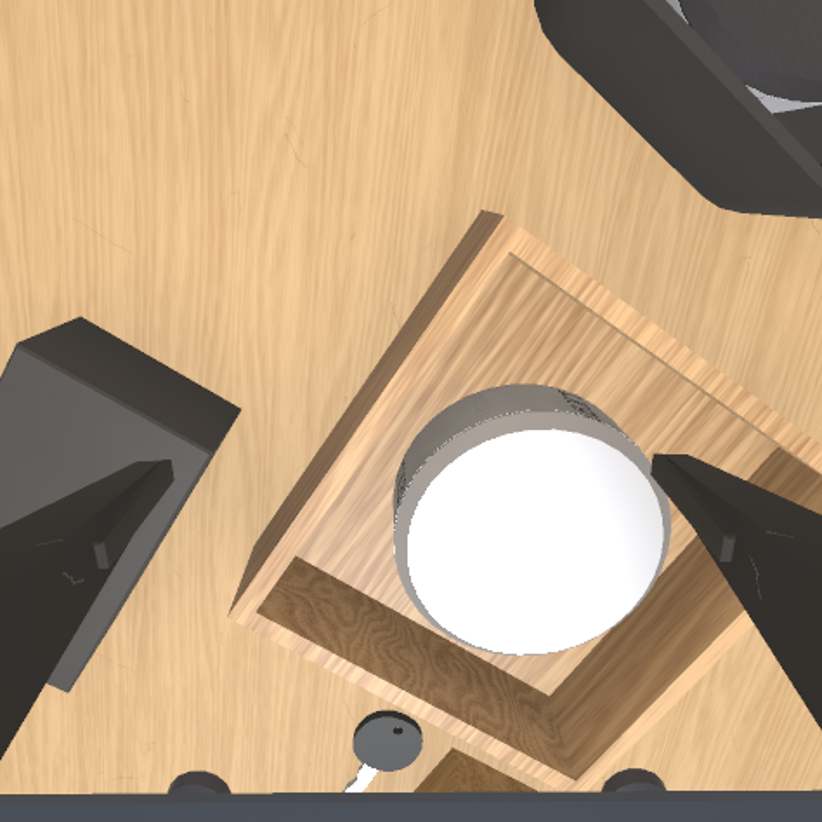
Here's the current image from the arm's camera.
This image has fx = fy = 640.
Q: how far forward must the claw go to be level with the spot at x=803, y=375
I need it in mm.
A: Depth-wise, along the approach, the spot at x=803, y=375 lies in front of the fingers by 77 millimeters.
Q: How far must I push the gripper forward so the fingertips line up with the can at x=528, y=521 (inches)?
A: Counting only the direction the gripper points, the can at x=528, y=521 is ahead of the jaw tips by 1.4 inches.
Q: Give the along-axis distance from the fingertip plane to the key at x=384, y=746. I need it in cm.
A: Along where the gripper points, the separation between its tips and the key at x=384, y=746 is 6.6 centimeters.
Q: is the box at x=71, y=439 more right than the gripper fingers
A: no
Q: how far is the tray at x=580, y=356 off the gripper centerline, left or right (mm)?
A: The lateral move that lines the hand up with the tray at x=580, y=356 is 56 millimeters right.
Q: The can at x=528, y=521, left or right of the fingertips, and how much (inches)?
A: The lateral shift required before the jaws line up with the can at x=528, y=521 is 1.4 inches right.
